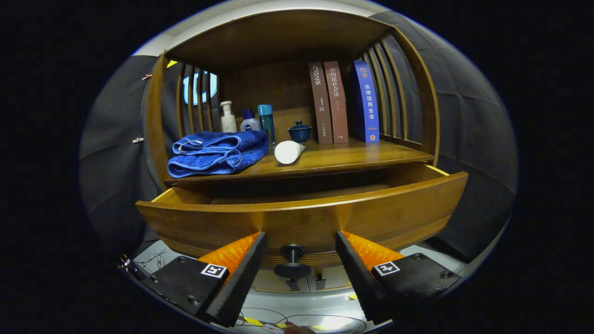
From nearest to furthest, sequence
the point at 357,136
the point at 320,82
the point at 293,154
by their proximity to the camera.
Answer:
the point at 293,154
the point at 320,82
the point at 357,136

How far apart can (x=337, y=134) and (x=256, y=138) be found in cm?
20.4

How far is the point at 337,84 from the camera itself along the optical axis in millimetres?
316

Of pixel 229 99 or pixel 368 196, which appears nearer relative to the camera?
pixel 368 196

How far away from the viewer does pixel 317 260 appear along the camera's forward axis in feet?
0.471

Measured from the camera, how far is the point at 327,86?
33.0 cm

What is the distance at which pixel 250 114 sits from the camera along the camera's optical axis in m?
0.408

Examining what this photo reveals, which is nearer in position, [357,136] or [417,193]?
[417,193]

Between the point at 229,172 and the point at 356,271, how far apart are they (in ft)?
0.703

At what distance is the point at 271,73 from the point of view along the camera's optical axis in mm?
433

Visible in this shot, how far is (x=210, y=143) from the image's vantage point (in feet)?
0.797

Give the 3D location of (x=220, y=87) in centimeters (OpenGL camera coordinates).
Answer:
(-31.1, 38.3, -43.7)

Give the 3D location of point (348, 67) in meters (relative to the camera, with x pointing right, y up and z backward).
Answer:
(0.186, 0.466, -0.419)

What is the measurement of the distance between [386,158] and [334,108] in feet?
0.707

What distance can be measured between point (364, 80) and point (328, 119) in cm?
16.3

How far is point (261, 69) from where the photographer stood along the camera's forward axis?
0.424 meters

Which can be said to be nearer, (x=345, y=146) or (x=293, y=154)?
(x=293, y=154)

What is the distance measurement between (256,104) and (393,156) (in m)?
0.484

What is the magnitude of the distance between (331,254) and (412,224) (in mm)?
108

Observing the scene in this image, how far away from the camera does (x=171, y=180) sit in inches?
8.51

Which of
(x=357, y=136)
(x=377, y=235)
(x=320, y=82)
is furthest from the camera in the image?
(x=357, y=136)

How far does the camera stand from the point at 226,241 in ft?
0.472

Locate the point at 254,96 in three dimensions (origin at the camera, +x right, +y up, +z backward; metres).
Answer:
(-0.169, 0.321, -0.472)
